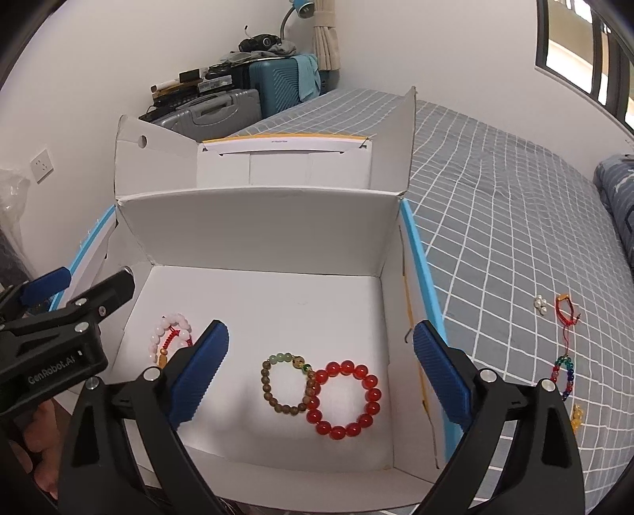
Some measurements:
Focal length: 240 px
Report the depth value at pixel 366,151. Use inches. Just the number.
Answer: 16
Given pixel 264,243 and the bed at pixel 495,190, return the one farther from the camera.
Answer: bed at pixel 495,190
Would pixel 363,391 be farther from the viewpoint than pixel 320,256? Write 1 for yes and 0 for no.
Answer: 0
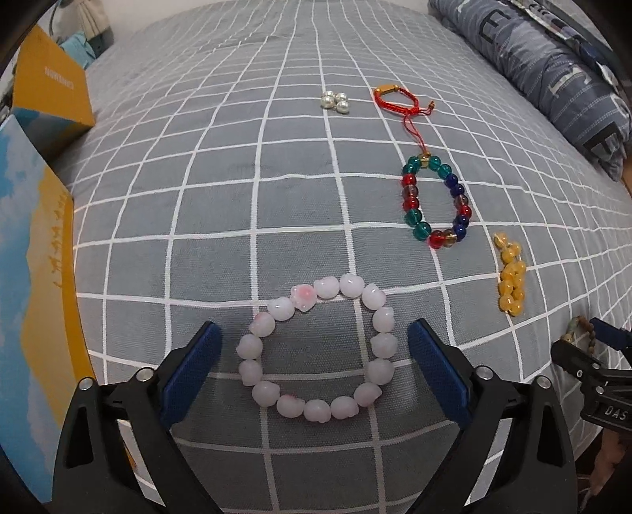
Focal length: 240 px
Report the depth value at pixel 435,276. Use inches. Just the number.
Answer: 5
Given pixel 484,240 and pixel 458,174, return the one farther from the camera.
Answer: pixel 458,174
Would pixel 153,269 be farther from the viewpoint than pixel 494,108? Write 1 for yes and 0 for no.
Answer: 0
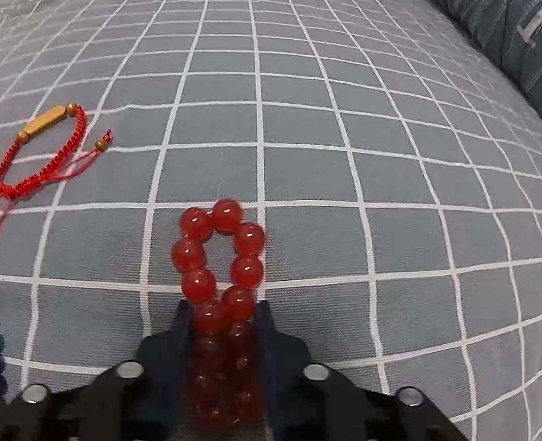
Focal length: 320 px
Report the depth value at pixel 361,28. Use inches. Just the number.
Answer: 12
Given pixel 279,361 and pixel 373,7, return the one farther from the camera.
Answer: pixel 373,7
Would pixel 392,273 be farther from the viewpoint than pixel 150,125? Write 1 for yes and 0 for no.
Answer: 0
